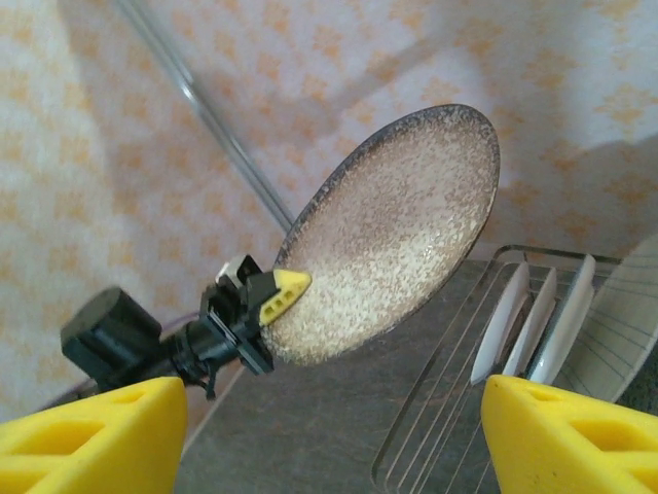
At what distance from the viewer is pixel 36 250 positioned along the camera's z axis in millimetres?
660

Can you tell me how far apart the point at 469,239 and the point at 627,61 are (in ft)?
1.115

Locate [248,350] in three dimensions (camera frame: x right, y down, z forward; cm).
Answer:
(-8.2, 10.3, 38.8)

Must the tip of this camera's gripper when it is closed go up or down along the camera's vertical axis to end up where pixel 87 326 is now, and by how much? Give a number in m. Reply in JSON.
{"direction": "down", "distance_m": 0.038}

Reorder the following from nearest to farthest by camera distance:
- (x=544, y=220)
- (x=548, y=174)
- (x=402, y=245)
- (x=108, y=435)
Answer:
(x=108, y=435)
(x=402, y=245)
(x=548, y=174)
(x=544, y=220)

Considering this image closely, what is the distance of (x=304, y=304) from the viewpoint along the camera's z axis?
387 mm

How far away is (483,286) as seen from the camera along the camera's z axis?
727 millimetres

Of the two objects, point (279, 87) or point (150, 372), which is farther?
point (279, 87)

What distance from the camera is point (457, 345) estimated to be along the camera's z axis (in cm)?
66.7

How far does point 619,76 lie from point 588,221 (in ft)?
0.734

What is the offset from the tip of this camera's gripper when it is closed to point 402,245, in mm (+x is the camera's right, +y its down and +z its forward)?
(55, -34, 231)

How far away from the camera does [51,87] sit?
0.665m

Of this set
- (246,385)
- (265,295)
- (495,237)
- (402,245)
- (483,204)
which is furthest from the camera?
(246,385)

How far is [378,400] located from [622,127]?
517mm

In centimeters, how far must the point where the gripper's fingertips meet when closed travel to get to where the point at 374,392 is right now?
62.6

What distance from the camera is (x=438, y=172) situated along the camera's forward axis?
0.342m

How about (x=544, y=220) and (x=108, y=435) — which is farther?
(x=544, y=220)

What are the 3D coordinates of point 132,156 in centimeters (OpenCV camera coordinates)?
(-38.4, -16.5, 76.3)

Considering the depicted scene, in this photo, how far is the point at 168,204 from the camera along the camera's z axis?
818mm

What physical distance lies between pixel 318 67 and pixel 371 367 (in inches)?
20.45

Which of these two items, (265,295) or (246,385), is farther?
(246,385)

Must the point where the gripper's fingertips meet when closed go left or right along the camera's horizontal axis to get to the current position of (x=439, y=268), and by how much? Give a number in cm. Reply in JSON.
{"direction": "right", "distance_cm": 7.2}

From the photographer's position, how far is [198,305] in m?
0.879

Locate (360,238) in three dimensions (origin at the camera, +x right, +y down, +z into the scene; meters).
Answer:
(0.026, -0.005, 0.384)

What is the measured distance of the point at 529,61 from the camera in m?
0.478

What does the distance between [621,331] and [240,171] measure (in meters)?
0.780

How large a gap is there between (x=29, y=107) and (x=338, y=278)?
620mm
